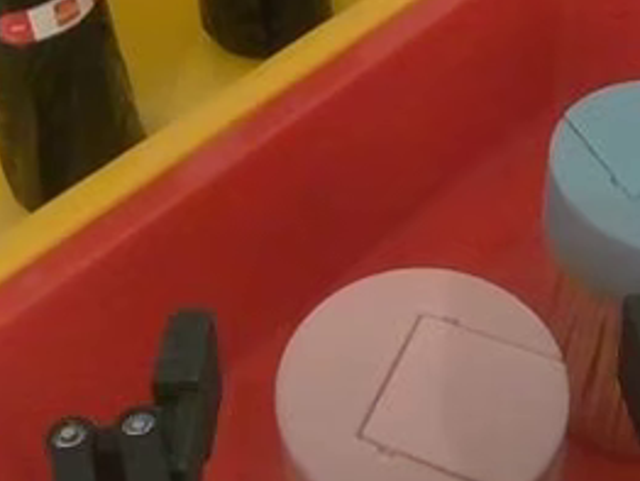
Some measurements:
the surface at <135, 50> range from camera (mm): 348
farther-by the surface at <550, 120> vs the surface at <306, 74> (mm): 66
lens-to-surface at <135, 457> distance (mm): 154
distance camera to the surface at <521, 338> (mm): 162
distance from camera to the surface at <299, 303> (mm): 262
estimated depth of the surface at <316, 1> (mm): 325
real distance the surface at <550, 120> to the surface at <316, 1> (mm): 90
